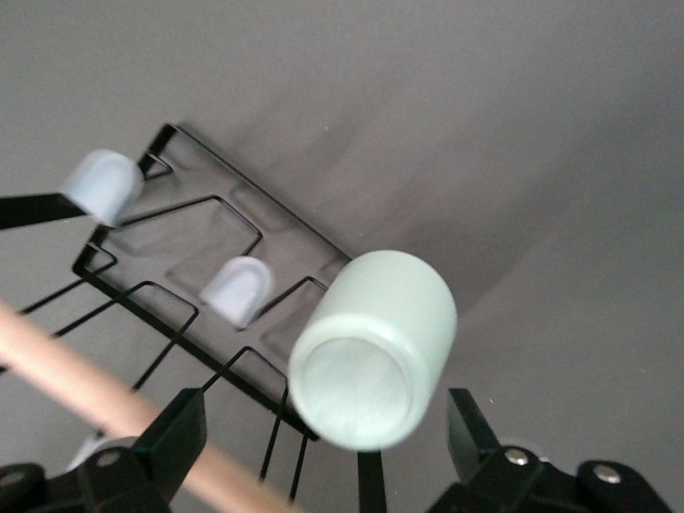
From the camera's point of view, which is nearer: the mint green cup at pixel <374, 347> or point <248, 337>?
From the camera's viewpoint, the closer of the mint green cup at pixel <374, 347> and point <248, 337> is the mint green cup at pixel <374, 347>.
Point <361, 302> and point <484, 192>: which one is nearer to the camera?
When point <361, 302> and point <484, 192> are compared by distance to the camera, the closer is point <361, 302>.
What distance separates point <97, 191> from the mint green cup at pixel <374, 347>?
The actual distance between point <97, 191> and the mint green cup at pixel <374, 347> is close to 11 centimeters.
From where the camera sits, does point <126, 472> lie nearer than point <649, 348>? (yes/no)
Yes.
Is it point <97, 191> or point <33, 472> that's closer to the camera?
Comparing point <97, 191> and point <33, 472>, the smaller distance from the camera belongs to point <33, 472>.
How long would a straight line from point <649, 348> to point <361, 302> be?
The distance separating point <649, 348> and point <361, 302> is roughly 29 centimeters.
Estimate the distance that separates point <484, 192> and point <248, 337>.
A straight line from point <484, 192> to point <248, 337> would be 20 centimeters long.
